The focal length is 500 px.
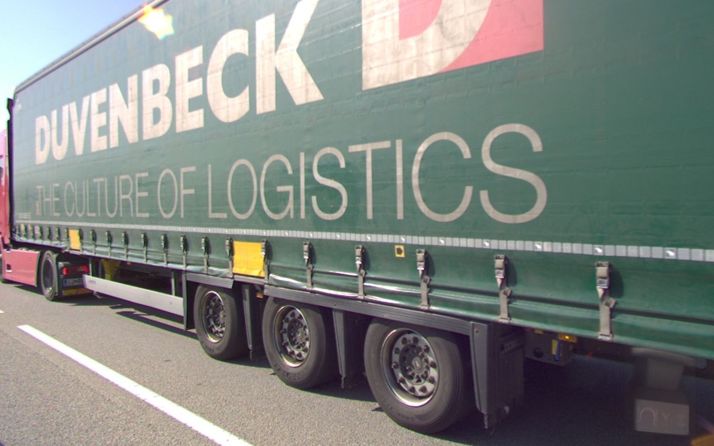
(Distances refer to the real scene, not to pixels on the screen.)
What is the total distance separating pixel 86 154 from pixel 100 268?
228 cm

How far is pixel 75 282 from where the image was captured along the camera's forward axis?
8.70 metres

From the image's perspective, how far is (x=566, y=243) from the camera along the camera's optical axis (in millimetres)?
2434

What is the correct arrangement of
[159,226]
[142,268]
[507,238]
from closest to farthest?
1. [507,238]
2. [159,226]
3. [142,268]

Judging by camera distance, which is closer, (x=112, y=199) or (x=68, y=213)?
(x=112, y=199)

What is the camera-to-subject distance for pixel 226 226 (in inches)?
191

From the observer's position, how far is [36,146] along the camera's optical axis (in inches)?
369

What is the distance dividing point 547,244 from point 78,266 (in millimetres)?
8366

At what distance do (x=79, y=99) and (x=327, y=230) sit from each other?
19.4 ft

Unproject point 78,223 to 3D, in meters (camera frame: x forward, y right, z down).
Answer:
(8.15, -4.38, 0.00)

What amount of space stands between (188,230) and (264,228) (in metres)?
1.43

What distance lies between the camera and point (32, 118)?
31.2ft

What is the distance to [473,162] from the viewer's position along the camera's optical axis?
2.92m

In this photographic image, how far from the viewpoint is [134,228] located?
6.45 metres

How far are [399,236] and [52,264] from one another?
8191 millimetres

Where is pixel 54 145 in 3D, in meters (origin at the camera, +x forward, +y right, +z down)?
(8.67, -5.08, -1.28)

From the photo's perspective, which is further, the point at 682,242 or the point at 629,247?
the point at 629,247

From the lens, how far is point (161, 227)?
5941mm

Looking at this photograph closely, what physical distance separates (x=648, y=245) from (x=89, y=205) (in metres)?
7.34

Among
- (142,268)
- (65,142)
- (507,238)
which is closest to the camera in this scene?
(507,238)

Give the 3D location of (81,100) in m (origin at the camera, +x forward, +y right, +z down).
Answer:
(7.67, -4.12, -1.80)

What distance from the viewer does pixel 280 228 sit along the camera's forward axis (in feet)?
14.2

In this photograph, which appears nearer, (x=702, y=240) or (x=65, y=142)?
(x=702, y=240)
